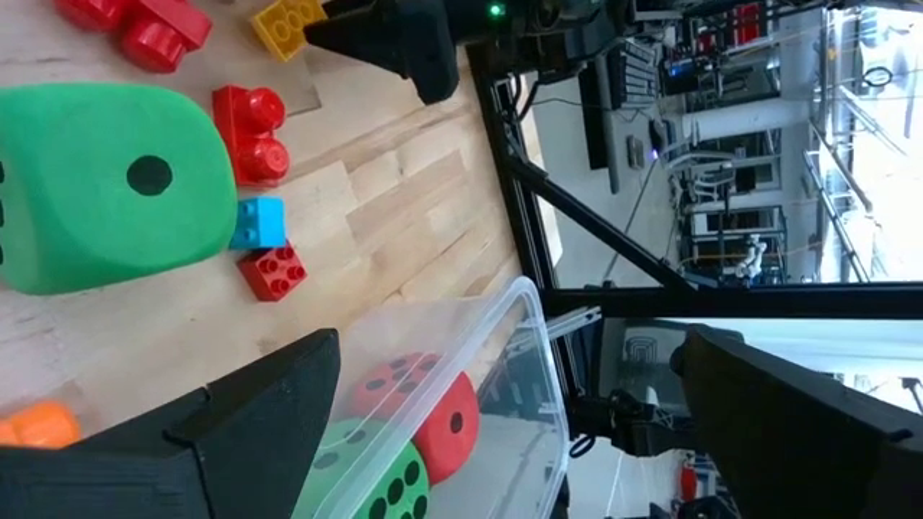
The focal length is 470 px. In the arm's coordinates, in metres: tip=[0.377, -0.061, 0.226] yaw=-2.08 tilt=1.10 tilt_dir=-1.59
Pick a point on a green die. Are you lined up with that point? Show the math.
Green die: at (100, 188)
Spot straight below the gripper: (70, 324)
Offset right in the image ≈ -0.021 m, ignoring height (the point only appears right of the landing spot because of the viewpoint)
Offset up in the image ≈ 0.055 m
Image right, in the arm's axes = (cos(yaw), sin(yaw)) = (cos(-2.08), sin(-2.08)) = (-0.487, -0.873)
Image up, in the arm's axes = (-sin(yaw), cos(yaw)) = (0.873, -0.487)
Move = offset right × image right + offset up × image up = -0.021 × (-0.487, -0.873) + 0.055 × (0.873, -0.487) = (0.058, -0.008) m
New position = tip + move = (0.377, -0.061) + (0.058, -0.008) = (0.435, -0.069) m
Length of the move = √(0.058² + (-0.008)²) = 0.059 m
Lined up (within 0.02 m)? 0.059 ≥ 0.02, so no
